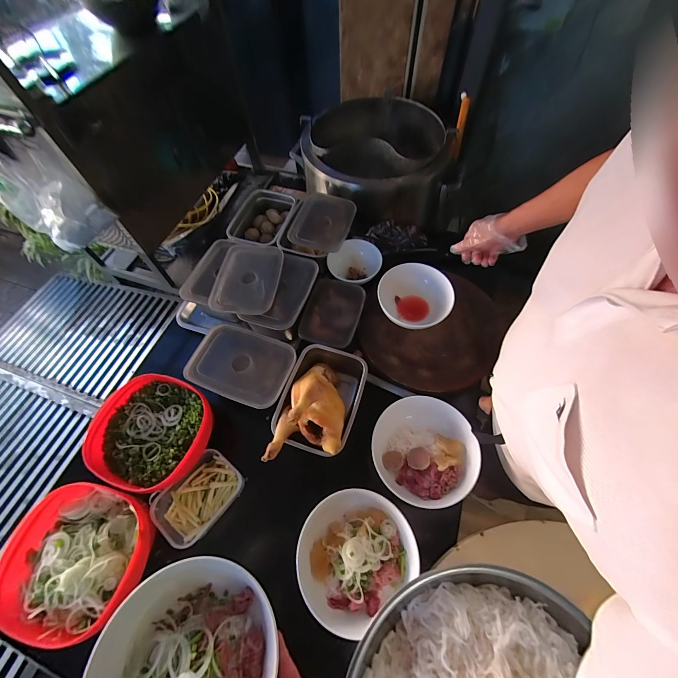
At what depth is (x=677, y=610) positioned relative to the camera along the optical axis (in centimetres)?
14.7

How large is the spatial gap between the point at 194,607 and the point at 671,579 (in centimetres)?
47.6

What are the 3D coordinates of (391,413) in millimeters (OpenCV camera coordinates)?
(107, 151, 617)

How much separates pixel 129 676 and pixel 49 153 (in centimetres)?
131.7

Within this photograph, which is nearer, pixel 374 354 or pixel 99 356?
pixel 374 354

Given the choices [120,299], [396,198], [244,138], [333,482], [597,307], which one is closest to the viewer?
[597,307]

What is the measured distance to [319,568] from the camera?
0.519 metres

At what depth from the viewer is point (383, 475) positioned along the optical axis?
0.590 m

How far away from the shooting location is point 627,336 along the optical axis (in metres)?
0.197

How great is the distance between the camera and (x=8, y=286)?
69.44 inches

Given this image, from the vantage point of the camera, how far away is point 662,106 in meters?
1.278

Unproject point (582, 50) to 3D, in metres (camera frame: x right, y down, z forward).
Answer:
(0.876, -1.040, 1.098)

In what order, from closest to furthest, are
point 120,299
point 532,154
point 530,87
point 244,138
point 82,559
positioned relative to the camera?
point 82,559 → point 530,87 → point 532,154 → point 120,299 → point 244,138

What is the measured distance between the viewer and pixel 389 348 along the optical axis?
708 mm

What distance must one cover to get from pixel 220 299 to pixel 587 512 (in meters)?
0.683

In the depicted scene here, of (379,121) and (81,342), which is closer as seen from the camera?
(379,121)

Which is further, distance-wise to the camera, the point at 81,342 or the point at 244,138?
the point at 244,138

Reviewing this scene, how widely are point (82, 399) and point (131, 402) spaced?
3.530 ft

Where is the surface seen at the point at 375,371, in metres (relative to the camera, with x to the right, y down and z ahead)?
(0.082, 0.072, 0.683)

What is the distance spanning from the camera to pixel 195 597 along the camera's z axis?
1.298 ft

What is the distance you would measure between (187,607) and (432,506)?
0.383 m

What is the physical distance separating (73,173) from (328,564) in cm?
138.4

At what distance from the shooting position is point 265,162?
1.957 metres
